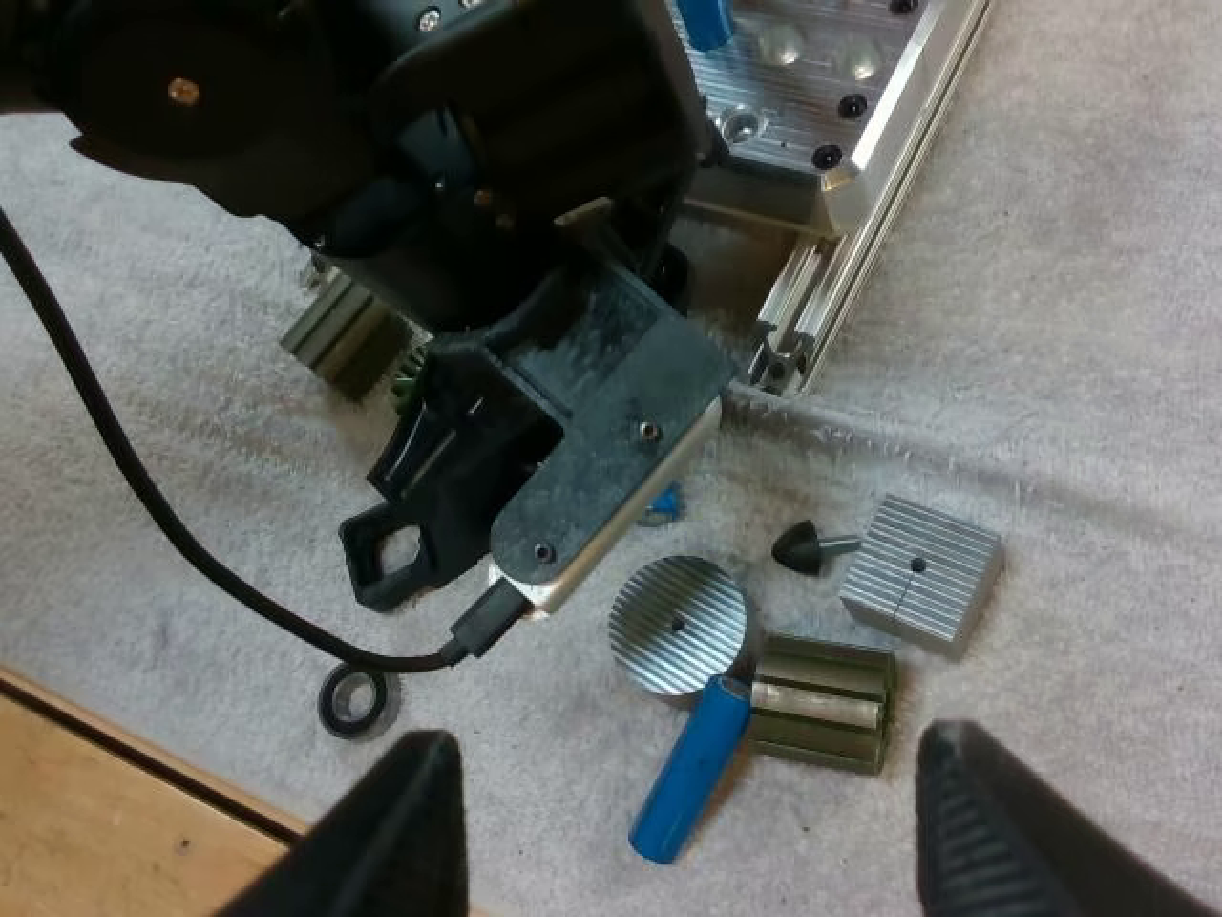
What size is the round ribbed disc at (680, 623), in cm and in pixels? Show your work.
True size ≈ 4.7 cm
Edges: (629, 675), (729, 575)
Size in pixels = √((729 − 629)² + (675 − 575)²) = 141 px
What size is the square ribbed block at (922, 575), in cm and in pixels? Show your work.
True size ≈ 4.1 cm
Edges: (860, 550), (984, 600)
Size in pixels = √((984 − 860)² + (600 − 550)²) = 134 px
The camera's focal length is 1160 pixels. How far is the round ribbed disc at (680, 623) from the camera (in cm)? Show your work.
Depth = focal length × true size / size in pixels = 1160 × 4.7 / 141 = 38.7 cm
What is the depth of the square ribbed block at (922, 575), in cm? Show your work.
Depth = focal length × true size / size in pixels = 1160 × 4.1 / 134 = 35.5 cm
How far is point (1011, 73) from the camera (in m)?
0.465
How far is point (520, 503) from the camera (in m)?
0.301
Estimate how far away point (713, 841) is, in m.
0.389
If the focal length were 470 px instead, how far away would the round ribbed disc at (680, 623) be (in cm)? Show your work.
Depth = focal length × true size / size in pixels = 470 × 4.7 / 141 = 15.7 cm
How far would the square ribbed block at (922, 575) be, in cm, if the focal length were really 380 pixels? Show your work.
Depth = focal length × true size / size in pixels = 380 × 4.1 / 134 = 11.6 cm
